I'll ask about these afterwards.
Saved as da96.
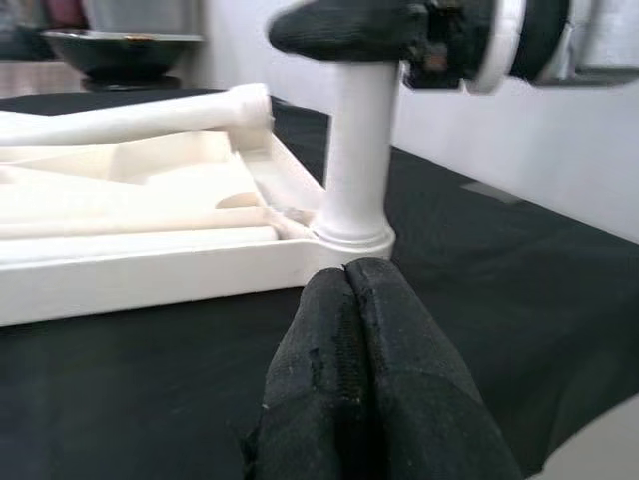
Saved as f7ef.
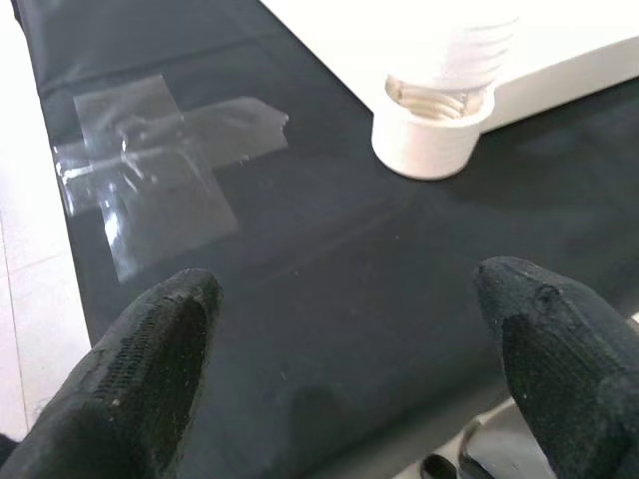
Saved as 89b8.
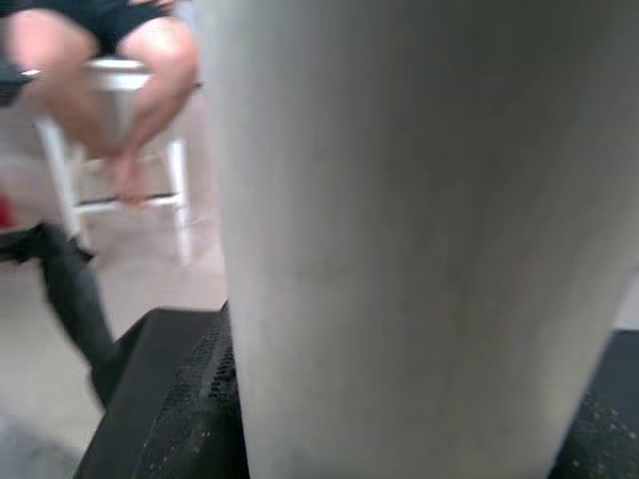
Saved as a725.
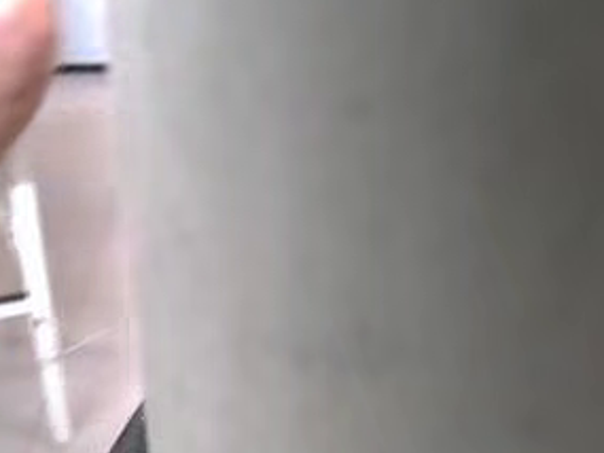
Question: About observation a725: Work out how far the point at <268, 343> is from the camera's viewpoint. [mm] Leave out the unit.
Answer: 55

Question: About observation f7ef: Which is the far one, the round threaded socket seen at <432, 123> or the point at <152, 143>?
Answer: point at <152, 143>

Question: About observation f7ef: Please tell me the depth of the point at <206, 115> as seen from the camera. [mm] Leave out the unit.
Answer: 289

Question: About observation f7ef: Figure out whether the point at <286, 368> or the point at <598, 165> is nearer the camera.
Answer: point at <286, 368>

